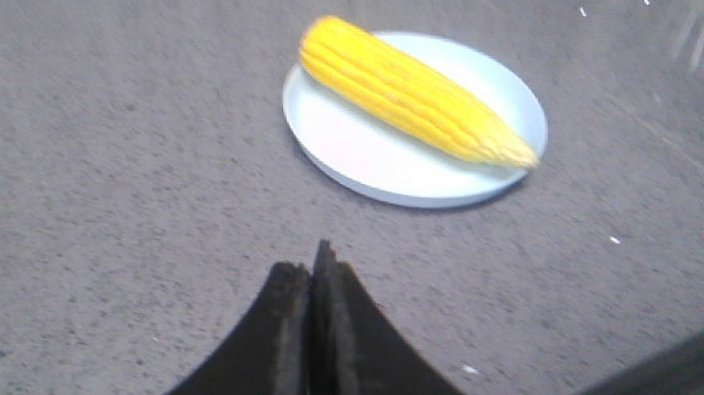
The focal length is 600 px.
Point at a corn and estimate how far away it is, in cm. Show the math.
Pixel: (384, 81)
Opposite edges: (304, 36), (535, 166)
Size in pixels = sqrt((535 - 304)^2 + (166 - 36)^2) = 265 px
Physical size: about 18.1 cm
Depth = focal length * physical size / size in pixels = 600 * 18.1 / 265 = 41.0 cm
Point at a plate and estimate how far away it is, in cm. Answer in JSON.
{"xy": [369, 156], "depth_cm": 40.6}
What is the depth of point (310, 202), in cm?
37.6
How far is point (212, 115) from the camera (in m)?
0.44
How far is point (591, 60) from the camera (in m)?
0.51
